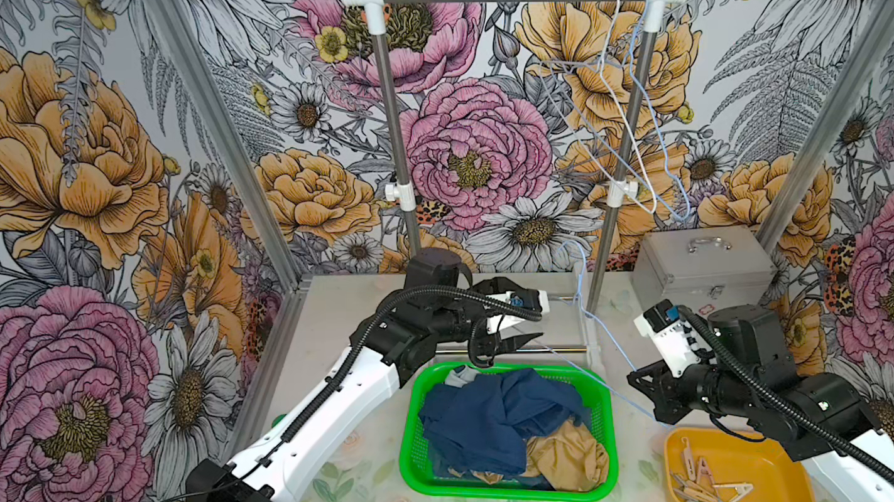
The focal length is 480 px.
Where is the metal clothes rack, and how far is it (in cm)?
(622, 192), 81.6 cm
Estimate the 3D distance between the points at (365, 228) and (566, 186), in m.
0.491
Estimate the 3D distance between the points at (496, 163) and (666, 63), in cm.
37.6
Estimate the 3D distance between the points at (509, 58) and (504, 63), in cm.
1.3
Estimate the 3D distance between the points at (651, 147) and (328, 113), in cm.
66.2
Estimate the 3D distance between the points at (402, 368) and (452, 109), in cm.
61.6
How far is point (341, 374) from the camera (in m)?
0.509
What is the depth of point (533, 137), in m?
0.983
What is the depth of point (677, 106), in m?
0.942
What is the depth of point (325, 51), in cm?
85.8
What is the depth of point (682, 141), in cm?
99.5
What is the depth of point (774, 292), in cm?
117.2
